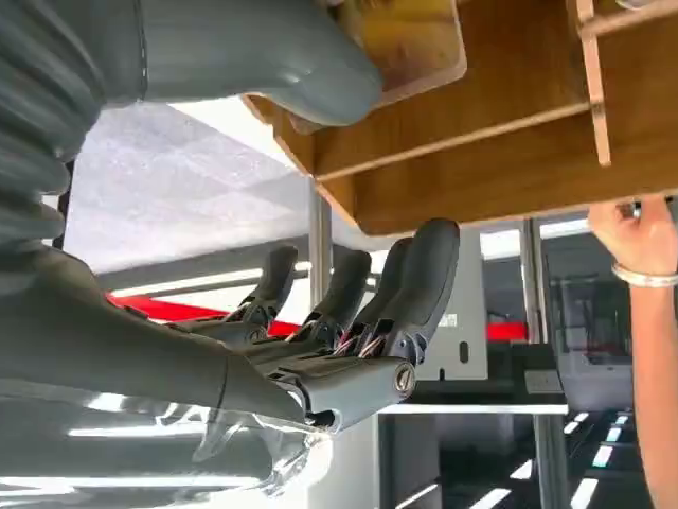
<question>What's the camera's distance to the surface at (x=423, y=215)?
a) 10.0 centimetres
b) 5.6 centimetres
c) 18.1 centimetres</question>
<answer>c</answer>
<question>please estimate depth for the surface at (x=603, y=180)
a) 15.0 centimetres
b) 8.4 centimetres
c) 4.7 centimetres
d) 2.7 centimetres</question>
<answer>a</answer>
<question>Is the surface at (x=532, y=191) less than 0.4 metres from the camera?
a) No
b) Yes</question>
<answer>b</answer>
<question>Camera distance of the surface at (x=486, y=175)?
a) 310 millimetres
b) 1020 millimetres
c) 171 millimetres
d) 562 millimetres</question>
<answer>c</answer>
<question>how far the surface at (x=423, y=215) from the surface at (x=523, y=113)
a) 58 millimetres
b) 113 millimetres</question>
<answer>a</answer>
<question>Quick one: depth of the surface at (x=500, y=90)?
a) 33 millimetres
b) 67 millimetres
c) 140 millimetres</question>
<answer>c</answer>
